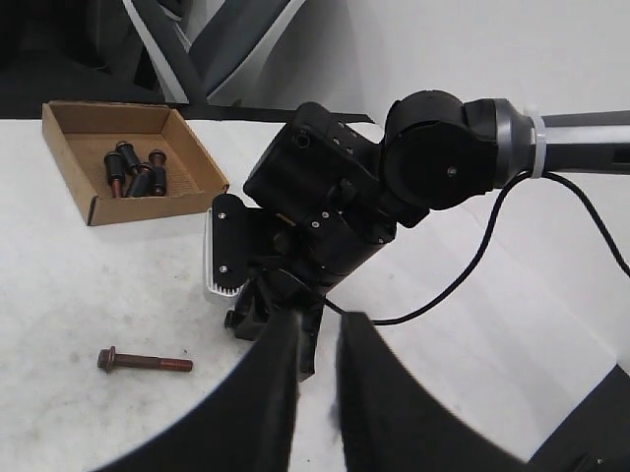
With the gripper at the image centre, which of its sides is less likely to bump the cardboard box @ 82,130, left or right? right
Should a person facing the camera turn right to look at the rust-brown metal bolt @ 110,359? yes
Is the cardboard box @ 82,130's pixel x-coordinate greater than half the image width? no
